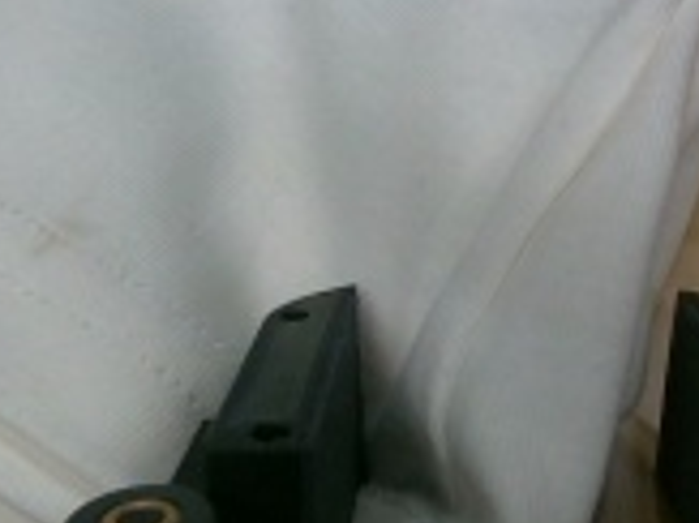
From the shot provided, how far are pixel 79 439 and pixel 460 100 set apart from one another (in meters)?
0.053

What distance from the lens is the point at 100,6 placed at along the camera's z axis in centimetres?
11.5

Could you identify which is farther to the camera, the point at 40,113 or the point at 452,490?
the point at 40,113

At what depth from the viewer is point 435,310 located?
95mm

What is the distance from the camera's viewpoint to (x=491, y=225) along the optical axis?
0.097 meters

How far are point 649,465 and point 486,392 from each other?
24mm

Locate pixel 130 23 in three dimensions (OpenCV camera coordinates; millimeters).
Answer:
(-25, -28, 114)

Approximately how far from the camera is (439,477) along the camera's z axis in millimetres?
90

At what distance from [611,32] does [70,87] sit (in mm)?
61

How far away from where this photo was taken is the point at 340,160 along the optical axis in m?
0.104

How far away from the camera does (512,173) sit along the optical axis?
98mm

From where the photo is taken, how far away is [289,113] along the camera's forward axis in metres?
0.107

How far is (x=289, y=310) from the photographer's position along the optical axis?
9.3 centimetres

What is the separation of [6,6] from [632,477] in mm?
92

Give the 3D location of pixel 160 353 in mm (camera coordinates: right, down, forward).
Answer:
(-19, 10, 98)

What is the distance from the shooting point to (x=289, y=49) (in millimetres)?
110

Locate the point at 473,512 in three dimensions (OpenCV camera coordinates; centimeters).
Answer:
(1.2, 2.4, 8.7)

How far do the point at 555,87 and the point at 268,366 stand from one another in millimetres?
45
